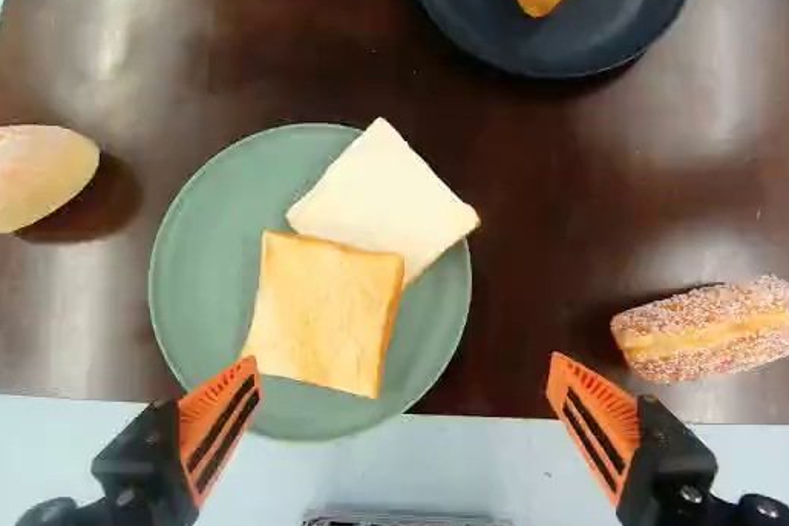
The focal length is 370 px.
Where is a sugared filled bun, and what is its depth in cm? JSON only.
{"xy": [711, 330], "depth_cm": 24.8}
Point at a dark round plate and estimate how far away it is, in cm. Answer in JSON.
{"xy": [474, 32], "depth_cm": 31.5}
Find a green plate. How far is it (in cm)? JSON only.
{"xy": [198, 278], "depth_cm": 29.3}
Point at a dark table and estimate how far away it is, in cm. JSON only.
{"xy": [314, 62], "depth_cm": 32.5}
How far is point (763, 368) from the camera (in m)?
0.292
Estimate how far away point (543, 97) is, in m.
0.317
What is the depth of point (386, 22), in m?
0.327
